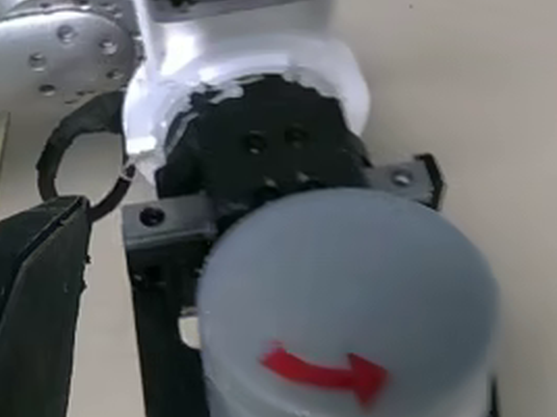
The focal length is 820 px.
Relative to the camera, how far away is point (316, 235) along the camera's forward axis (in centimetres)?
13.6

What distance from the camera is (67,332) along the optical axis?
0.111 metres

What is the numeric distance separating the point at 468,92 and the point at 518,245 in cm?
10.8

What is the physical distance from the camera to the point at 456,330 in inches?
4.82

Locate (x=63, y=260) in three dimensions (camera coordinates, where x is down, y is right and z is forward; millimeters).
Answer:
(7, -29, 111)

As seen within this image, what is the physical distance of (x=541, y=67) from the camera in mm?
435

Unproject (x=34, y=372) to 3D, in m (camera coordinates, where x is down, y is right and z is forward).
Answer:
(0.020, -0.029, 0.097)

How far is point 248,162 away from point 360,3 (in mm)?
349

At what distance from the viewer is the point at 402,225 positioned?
137 millimetres

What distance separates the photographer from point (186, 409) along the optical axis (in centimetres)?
15.6

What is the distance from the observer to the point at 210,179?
0.555 ft

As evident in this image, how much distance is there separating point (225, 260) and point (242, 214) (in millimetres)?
30

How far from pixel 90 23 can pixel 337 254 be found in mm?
110

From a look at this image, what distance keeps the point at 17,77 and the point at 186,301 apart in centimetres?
9.1

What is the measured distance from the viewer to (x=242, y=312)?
126 millimetres

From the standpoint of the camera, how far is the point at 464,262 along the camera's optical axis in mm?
130

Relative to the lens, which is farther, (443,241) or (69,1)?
(69,1)

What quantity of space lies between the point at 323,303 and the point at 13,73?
0.427ft

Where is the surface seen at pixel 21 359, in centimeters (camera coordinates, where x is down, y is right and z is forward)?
(1.7, -2.9, 9.4)
